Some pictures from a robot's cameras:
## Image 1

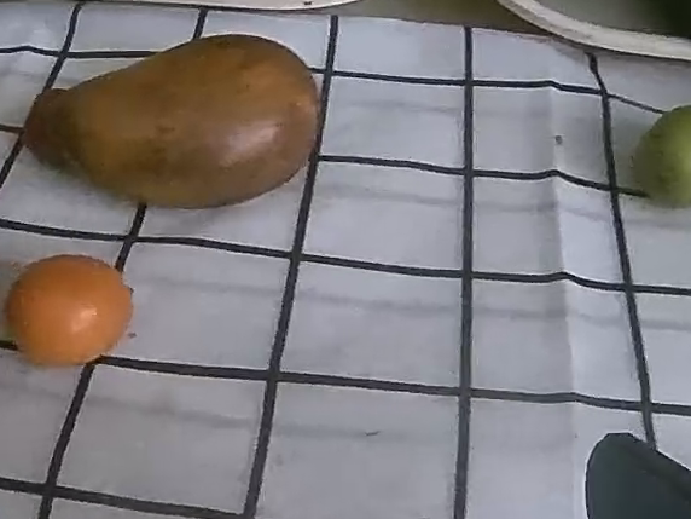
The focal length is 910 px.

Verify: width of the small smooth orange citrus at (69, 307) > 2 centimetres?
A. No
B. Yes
B
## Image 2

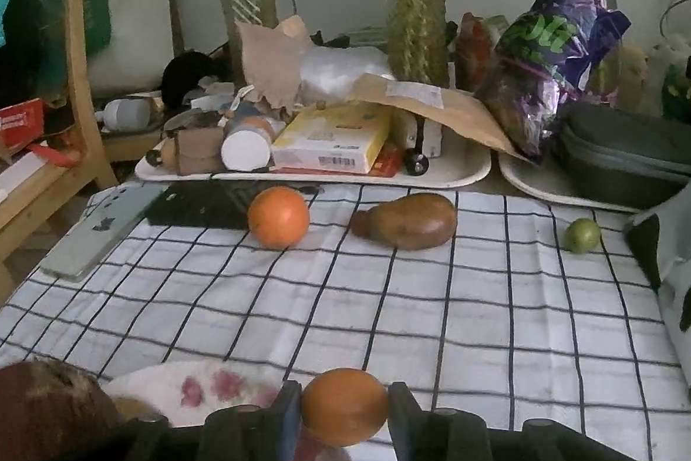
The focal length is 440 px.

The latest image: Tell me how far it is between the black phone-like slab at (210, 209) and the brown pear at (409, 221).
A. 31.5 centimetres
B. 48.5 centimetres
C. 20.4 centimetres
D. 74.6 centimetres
C
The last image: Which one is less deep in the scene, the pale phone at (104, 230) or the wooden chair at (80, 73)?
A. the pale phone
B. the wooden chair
A
